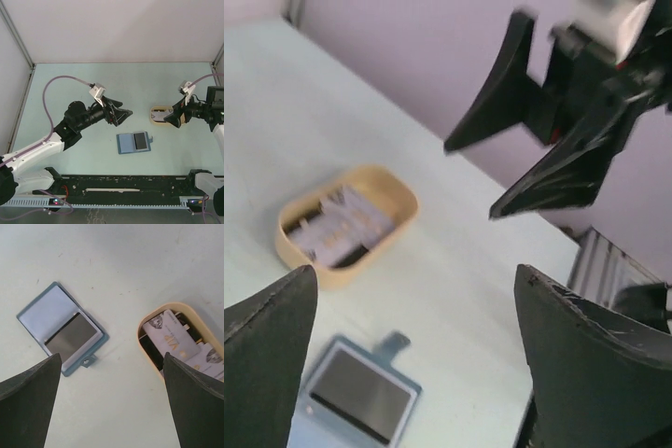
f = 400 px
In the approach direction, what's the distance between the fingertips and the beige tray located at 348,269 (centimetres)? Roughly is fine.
Looks like 15 cm.
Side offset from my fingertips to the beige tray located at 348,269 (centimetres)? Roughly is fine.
Roughly 7 cm to the left.
